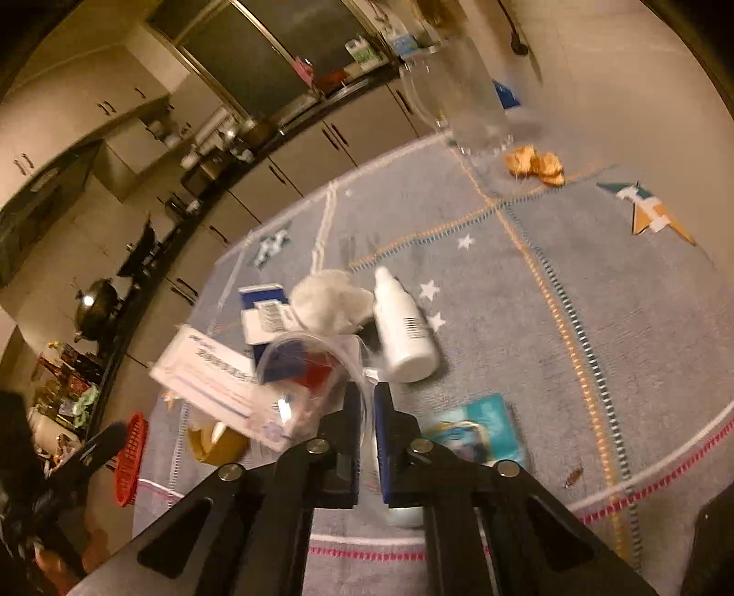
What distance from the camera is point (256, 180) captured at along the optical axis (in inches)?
56.42

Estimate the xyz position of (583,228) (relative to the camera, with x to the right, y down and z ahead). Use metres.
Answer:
(0.182, -0.072, 0.168)

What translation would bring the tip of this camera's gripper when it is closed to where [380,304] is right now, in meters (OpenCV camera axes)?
(0.013, -0.045, 0.075)

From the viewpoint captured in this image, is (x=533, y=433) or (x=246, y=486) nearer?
(x=246, y=486)

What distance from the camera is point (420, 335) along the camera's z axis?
17.6 centimetres

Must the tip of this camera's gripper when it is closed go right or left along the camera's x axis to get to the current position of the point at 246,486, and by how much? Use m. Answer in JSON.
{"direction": "left", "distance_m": 0.033}

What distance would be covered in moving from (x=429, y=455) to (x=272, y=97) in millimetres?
2237

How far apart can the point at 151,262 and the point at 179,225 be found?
0.523 m

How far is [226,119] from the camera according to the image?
4.971ft

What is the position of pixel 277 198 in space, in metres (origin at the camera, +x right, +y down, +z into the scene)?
(-0.505, -0.709, 1.543)

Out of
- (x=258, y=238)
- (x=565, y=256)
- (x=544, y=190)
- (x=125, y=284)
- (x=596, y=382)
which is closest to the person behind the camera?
(x=596, y=382)

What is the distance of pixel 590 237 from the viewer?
16.1cm

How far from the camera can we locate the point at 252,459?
0.217 m

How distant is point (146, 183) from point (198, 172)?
564 millimetres

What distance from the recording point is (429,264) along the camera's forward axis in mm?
240

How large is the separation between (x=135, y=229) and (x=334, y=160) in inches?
52.89

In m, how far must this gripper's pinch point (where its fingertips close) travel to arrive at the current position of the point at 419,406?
0.061

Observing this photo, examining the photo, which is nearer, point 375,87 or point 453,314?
point 453,314

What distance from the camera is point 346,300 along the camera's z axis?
7.75 inches

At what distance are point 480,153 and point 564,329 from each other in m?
0.272

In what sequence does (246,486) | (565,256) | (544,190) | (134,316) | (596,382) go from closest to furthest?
1. (246,486)
2. (596,382)
3. (565,256)
4. (544,190)
5. (134,316)

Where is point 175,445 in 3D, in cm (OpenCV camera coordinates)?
(-25.4, 17.7, 29.1)

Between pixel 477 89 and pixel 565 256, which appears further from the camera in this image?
pixel 477 89

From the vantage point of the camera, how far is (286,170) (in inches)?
54.82

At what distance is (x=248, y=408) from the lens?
7.01 inches

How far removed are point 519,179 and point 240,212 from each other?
1.671 meters

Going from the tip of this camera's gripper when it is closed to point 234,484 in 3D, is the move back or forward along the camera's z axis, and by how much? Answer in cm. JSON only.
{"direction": "back", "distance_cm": 7.0}
